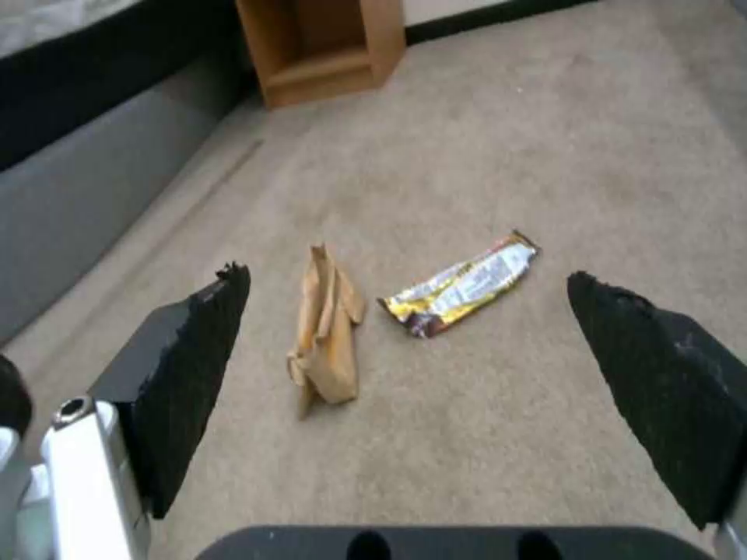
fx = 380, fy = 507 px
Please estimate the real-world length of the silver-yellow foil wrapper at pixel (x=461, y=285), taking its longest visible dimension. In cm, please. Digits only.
19.3
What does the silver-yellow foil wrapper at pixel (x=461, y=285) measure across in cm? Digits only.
6.4
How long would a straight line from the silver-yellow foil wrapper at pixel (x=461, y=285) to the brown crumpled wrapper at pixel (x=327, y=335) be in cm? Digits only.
17.3
